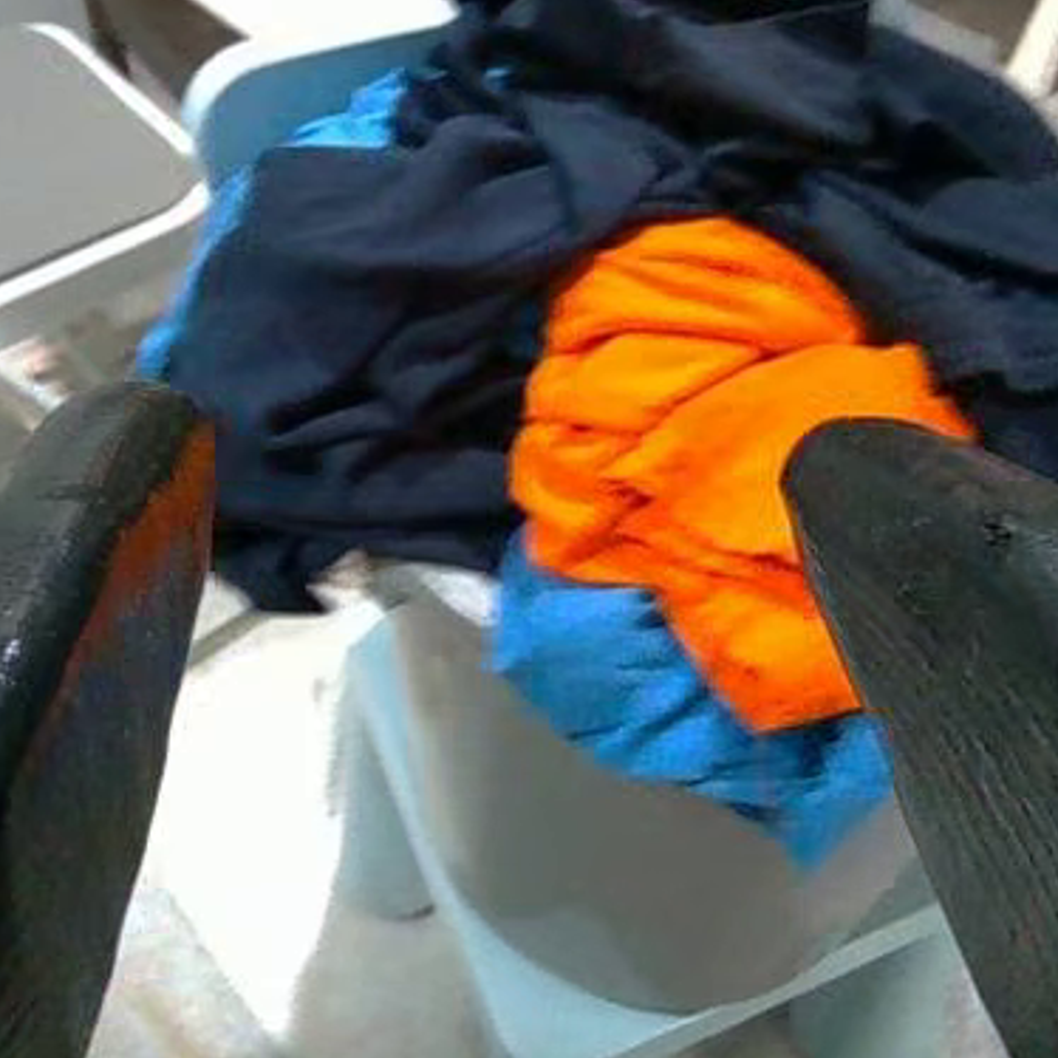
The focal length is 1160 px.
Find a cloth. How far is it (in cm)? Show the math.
Pixel: (595, 657)
Endpoints: (498, 608), (863, 813)
Size in pixels = √((863 − 498)² + (813 − 608)²) = 419 px
True size ≈ 10.8 cm
Distance = focal length × true size / size in pixels = 1160 × 10.8 / 419 = 29.9 cm
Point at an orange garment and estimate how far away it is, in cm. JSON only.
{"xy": [702, 346], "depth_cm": 35.0}
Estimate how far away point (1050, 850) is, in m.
0.067
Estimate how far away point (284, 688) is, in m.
1.024
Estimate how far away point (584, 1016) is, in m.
0.556
